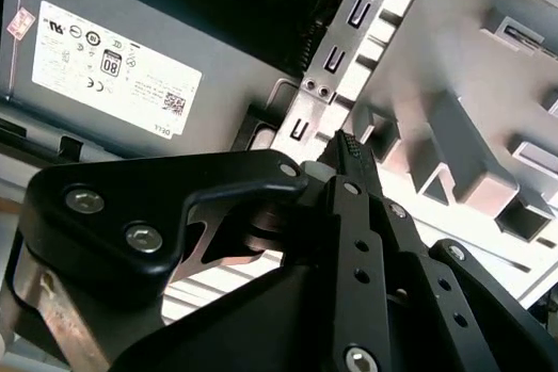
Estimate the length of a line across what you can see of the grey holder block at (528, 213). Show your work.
Actual size: about 4.4 cm
Opposite edges: (512, 234), (541, 197)
Apparent size = sqrt((541 - 512)^2 + (234 - 197)^2) = 47 px
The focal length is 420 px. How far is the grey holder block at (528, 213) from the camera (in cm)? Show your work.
Distance from the camera = focal length * actual size / apparent size = 420 * 4.4 / 47 = 39.3 cm
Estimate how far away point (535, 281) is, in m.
0.480
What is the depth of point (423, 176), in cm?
37.3
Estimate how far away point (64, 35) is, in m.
0.198
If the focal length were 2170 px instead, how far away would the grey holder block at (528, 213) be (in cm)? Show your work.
Distance from the camera = focal length * actual size / apparent size = 2170 * 4.4 / 47 = 203.1 cm
